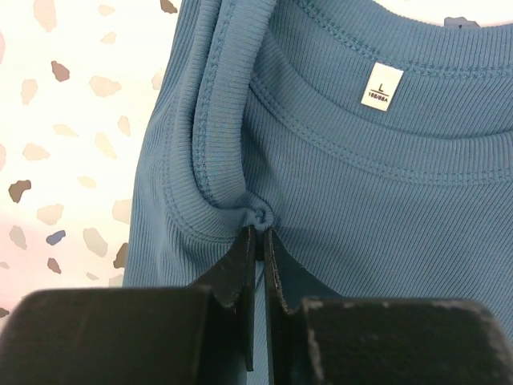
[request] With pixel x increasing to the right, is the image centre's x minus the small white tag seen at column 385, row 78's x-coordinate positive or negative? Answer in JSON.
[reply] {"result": "negative"}
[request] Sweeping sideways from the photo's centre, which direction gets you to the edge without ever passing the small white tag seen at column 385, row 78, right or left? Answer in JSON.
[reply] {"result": "left"}
